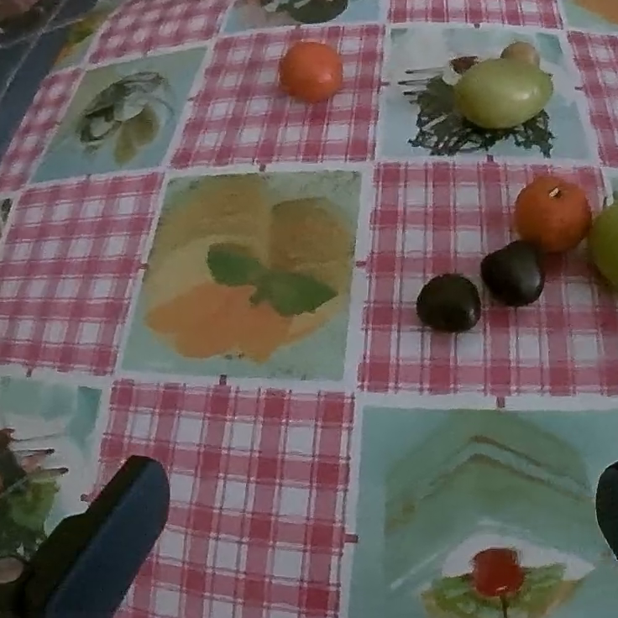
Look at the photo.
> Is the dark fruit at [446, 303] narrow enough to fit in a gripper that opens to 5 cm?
Yes
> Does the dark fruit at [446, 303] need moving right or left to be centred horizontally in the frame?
Left
